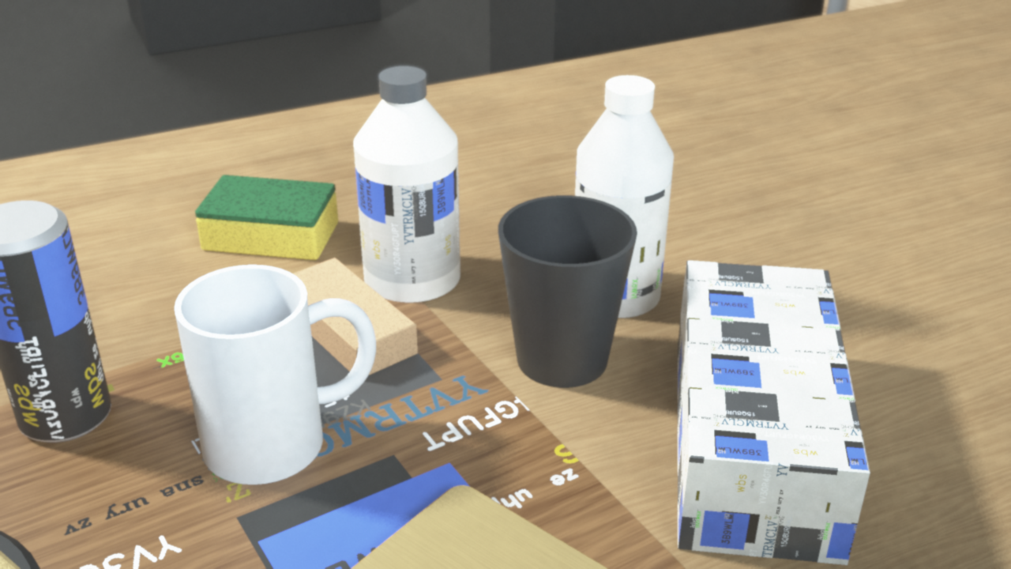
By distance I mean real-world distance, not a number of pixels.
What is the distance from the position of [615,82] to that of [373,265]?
0.203 metres

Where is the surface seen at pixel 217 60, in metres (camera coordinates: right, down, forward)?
(-0.836, -0.650, 3.310)

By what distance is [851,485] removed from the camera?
21.80 inches

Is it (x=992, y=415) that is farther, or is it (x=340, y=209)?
(x=340, y=209)

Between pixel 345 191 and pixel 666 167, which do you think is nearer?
pixel 666 167

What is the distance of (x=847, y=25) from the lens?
1.216 metres

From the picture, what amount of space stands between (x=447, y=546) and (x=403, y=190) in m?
0.248

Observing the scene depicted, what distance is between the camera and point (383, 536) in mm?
596

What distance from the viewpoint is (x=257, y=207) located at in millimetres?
819

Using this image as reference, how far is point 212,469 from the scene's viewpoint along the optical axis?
63.5cm

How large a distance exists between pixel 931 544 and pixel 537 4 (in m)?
1.262

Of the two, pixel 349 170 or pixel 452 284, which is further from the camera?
pixel 349 170

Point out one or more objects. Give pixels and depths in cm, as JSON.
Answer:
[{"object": "can", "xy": [46, 328], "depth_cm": 61.1}]

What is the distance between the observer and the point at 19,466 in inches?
25.17

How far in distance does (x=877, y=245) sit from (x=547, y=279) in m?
0.320

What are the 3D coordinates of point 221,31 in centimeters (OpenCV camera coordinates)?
(-84.3, -75.2, 338.7)

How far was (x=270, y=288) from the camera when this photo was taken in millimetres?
633

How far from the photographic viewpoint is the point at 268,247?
2.696ft
